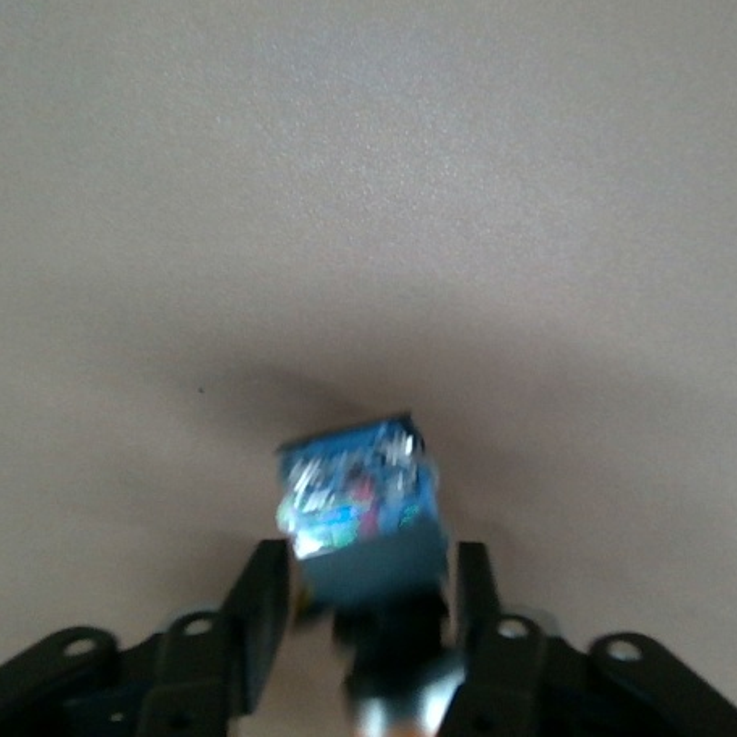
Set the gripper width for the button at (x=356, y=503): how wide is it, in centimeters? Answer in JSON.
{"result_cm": 3.4}
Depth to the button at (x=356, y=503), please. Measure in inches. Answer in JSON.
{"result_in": 5.4}
